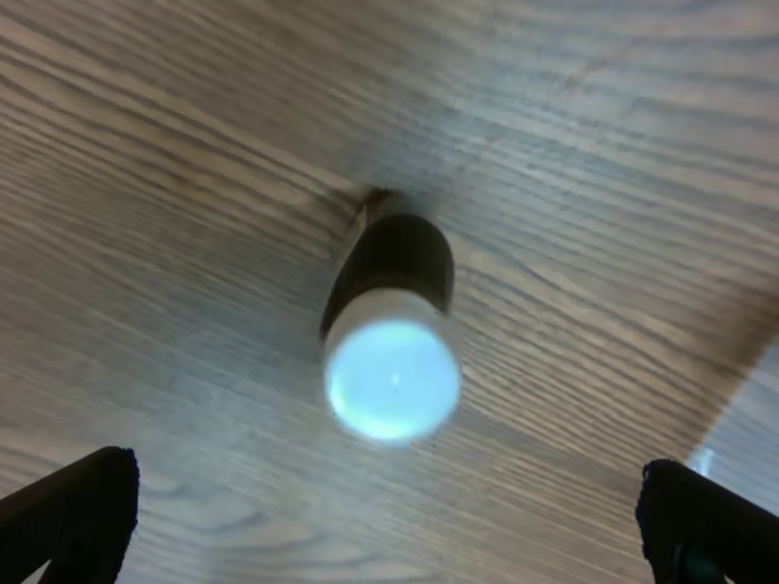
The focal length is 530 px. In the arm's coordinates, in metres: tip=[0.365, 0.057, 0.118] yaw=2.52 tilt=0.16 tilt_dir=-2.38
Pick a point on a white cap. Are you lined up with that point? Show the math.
White cap: at (390, 334)
Where the gripper would land: (379, 431)
Error right in the picture ~ 0.001 m
Error up in the picture ~ 0.022 m
Picture right, in the arm's axes = (cos(yaw), sin(yaw)) = (cos(2.52), sin(2.52)) = (-0.813, 0.582)
Picture up, in the arm's axes = (-sin(yaw), cos(yaw)) = (-0.582, -0.813)
Move = error right * picture right + error up * picture up = 0.001 * (-0.813, 0.582) + 0.022 * (-0.582, -0.813) = (-0.014, -0.017) m
New position = tip + move = (0.365, 0.057) + (-0.014, -0.017) = (0.351, 0.040) m
Length of the move = sqrt((-0.014)**2 + (-0.017)**2) = 0.022 m
Lined up (within 0.02 m)? 0.022 >= 0.02, so no
